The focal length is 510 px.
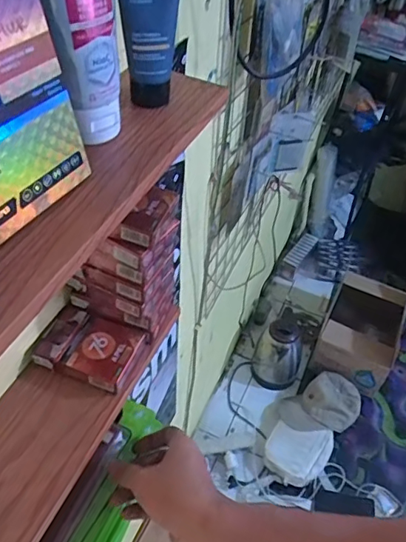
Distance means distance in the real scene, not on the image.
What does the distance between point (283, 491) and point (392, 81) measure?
1.392 metres

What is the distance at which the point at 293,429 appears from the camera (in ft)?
4.857

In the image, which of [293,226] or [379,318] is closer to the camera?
[379,318]

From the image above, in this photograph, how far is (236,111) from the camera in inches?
32.91

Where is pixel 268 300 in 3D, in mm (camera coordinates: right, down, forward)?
(237, 104, 1822)

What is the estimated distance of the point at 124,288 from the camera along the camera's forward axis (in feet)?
1.537

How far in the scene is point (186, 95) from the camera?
439 millimetres

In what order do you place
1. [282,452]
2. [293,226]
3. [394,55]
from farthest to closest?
[293,226], [394,55], [282,452]

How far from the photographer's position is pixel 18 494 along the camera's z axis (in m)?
0.413

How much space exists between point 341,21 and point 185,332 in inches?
33.80

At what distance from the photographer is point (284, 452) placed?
4.731 ft

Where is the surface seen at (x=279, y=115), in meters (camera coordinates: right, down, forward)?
(0.156, -0.315, 1.011)

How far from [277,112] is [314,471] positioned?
97.0 cm

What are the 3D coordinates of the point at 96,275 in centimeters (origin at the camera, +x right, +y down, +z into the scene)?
(-9.9, 0.4, 47.3)

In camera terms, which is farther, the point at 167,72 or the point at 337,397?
the point at 337,397

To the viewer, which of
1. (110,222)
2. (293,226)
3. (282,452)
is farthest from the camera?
(293,226)

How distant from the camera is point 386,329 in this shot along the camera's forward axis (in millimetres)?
1670

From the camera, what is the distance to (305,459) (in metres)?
1.427

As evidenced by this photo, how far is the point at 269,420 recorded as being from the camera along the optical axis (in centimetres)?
151.8

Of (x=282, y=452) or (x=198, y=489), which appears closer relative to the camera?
(x=198, y=489)

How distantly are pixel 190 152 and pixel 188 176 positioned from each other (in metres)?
0.044

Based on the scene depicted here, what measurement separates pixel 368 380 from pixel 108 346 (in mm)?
1306

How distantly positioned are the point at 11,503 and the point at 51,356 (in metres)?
0.124
